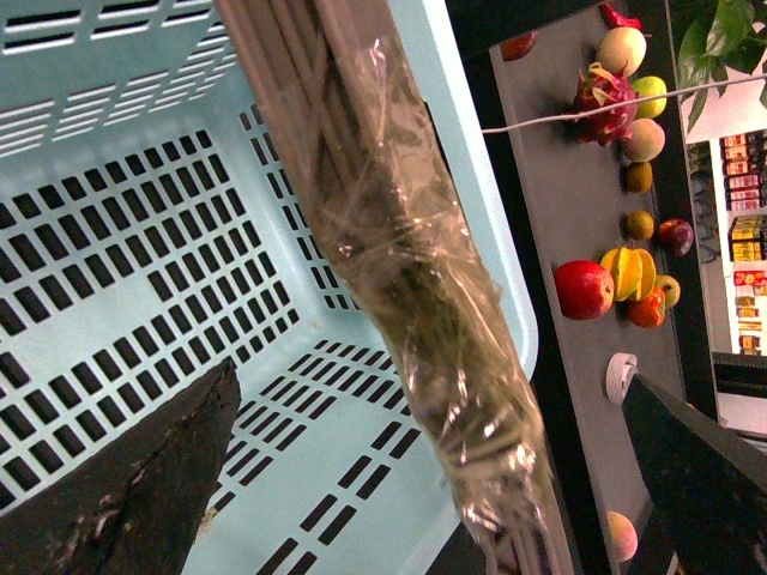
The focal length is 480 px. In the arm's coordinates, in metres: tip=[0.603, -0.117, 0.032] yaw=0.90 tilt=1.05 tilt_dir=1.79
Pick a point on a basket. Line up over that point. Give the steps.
Basket: pixel (161, 258)
Spot straight below the gripper: (38, 384)
Offset right in the picture ≈ 0.057 m
Offset up in the picture ≈ 0.090 m
Picture right, in the arm's axes = (cos(yaw), sin(yaw)) = (cos(0.90), sin(0.90)) = (0.622, 0.783)
Picture up, in the arm's axes = (-sin(yaw), cos(yaw)) = (-0.783, 0.622)
Move = offset right * picture right + offset up * picture up = 0.057 * (0.622, 0.783) + 0.090 * (-0.783, 0.622) = (-0.035, 0.101) m
Target = tip + move = (0.603, -0.117) + (-0.035, 0.101) = (0.568, -0.016) m
Length of the move = sqrt((-0.035)^2 + 0.101^2) = 0.107 m
Lined up to begin with (within 0.02 m)? 0.107 >= 0.02, so no
